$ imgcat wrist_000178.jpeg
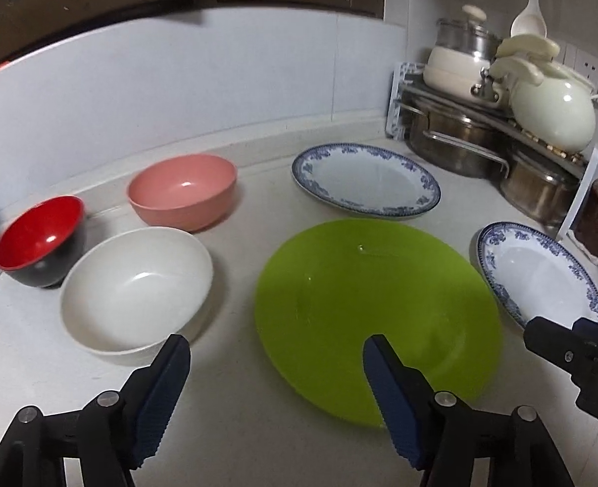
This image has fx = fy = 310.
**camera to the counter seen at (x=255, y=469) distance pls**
Roughly 0.147 m

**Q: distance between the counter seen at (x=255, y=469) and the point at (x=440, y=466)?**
Roughly 0.144 m

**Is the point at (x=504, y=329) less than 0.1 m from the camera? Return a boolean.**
False

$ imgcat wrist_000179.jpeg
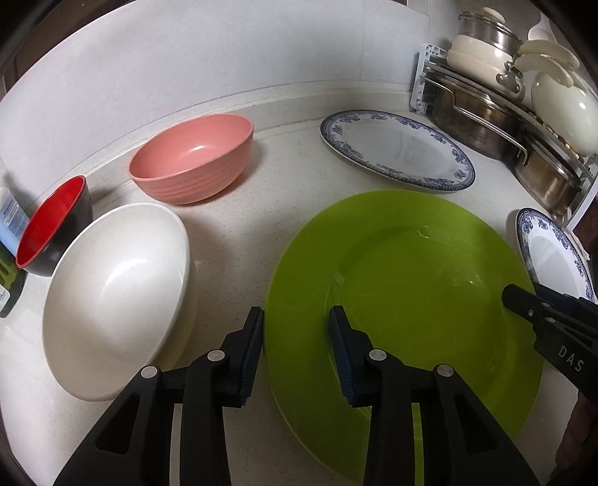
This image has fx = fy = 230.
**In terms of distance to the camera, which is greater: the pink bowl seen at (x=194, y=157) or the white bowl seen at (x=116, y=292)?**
The pink bowl

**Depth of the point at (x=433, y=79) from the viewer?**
Roughly 0.267 m

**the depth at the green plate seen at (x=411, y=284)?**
Roughly 0.141 m

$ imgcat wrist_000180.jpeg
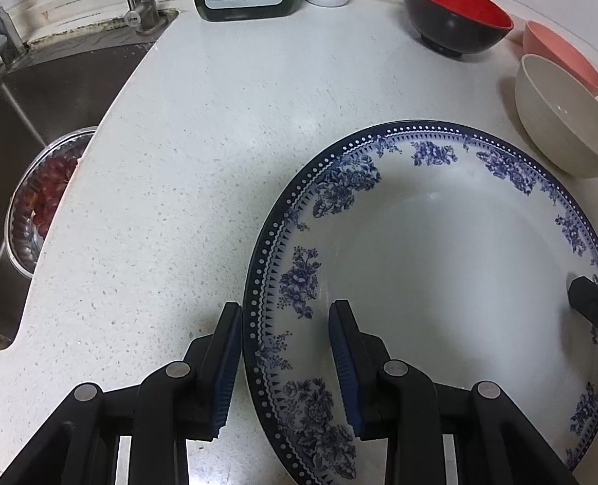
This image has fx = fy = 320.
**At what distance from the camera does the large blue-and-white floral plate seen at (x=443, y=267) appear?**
Roughly 0.143 m

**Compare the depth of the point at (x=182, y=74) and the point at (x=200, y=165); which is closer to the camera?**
The point at (x=200, y=165)

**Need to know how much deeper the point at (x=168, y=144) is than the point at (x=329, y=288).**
Roughly 0.053 m

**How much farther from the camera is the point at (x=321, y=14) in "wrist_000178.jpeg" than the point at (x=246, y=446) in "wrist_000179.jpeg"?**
0.275 m

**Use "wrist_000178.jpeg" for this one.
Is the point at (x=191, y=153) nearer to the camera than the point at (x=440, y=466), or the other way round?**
The point at (x=440, y=466)

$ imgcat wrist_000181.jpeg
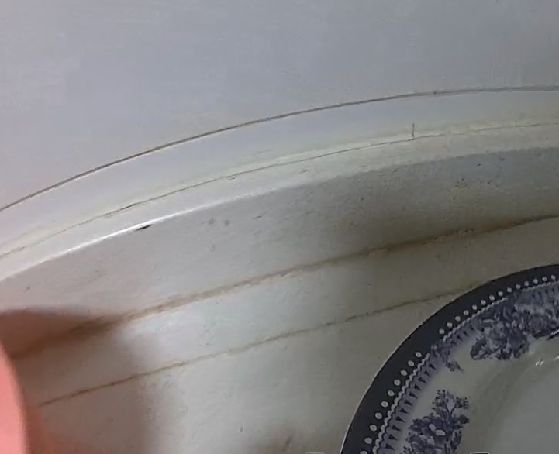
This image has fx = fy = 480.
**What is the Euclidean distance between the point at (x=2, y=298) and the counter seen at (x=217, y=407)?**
Roughly 0.097 m

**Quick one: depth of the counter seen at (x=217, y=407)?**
Roughly 0.150 m

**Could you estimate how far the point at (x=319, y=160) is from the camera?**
Roughly 0.162 m

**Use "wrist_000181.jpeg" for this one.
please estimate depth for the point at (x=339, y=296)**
Roughly 0.174 m

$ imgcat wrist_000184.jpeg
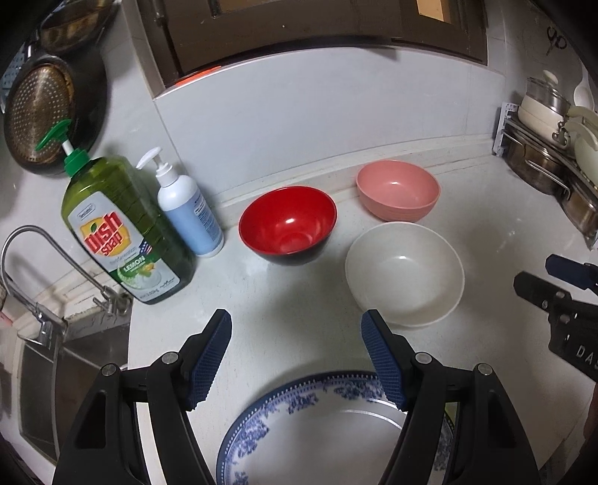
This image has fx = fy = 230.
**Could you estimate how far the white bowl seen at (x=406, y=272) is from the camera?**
Roughly 0.256 m

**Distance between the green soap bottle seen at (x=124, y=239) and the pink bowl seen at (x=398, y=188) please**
Roughly 0.388 m

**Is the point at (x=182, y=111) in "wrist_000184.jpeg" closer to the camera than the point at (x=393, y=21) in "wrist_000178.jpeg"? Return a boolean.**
True

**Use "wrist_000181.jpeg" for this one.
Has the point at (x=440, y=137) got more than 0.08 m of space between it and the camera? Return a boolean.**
True

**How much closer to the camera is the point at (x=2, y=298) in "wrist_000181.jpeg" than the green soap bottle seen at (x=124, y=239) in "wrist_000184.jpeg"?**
0.042 m

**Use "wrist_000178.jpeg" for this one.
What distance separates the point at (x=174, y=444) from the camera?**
Roughly 0.152 m

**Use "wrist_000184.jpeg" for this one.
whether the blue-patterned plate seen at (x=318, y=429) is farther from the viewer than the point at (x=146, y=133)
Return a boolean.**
False

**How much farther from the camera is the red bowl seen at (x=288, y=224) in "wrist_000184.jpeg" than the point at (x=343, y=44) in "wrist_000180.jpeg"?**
0.077 m

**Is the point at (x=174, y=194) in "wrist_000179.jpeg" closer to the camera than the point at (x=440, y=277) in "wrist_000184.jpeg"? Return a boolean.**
True

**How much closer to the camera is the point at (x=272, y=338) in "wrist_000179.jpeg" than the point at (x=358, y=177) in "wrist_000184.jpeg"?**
0.203 m

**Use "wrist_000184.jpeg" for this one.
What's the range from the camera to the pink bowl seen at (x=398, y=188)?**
Roughly 0.331 m

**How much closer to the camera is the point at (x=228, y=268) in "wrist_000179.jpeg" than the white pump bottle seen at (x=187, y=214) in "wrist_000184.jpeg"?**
0.110 m

